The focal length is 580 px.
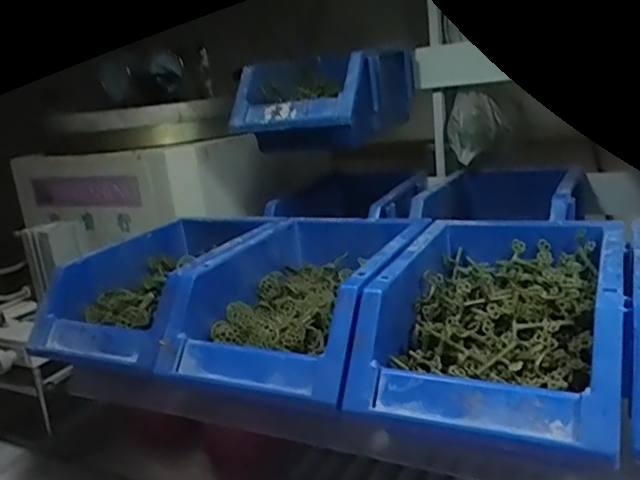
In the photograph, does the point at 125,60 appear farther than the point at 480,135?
Yes

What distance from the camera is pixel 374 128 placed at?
0.508 m

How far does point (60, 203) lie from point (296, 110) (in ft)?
1.043

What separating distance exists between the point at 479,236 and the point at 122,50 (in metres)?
0.441

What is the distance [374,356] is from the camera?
295 millimetres

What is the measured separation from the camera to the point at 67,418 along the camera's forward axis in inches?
20.69

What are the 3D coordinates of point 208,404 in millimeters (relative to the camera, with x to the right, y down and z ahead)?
(-68, 101, 358)

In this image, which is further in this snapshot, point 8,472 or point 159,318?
point 8,472

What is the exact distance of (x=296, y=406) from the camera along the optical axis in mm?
311

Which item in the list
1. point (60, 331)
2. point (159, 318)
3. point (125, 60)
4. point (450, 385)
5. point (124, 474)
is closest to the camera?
point (450, 385)

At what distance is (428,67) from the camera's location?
0.595m

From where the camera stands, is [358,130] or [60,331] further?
[358,130]

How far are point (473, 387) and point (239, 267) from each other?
0.199 m

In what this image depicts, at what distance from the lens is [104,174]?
1.956ft

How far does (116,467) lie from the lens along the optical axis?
48.5 centimetres

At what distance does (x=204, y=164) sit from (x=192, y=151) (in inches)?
0.79

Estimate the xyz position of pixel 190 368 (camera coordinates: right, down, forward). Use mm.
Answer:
(-76, 76, 345)

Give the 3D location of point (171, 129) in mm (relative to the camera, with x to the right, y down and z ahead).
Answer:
(-153, -114, 601)

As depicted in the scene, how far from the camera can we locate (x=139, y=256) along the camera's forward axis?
1.619 feet

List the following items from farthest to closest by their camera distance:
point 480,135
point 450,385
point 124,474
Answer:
point 480,135, point 124,474, point 450,385

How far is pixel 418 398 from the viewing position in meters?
0.278

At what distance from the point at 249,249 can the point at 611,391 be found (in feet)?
0.835

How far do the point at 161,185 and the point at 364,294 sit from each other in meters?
0.334
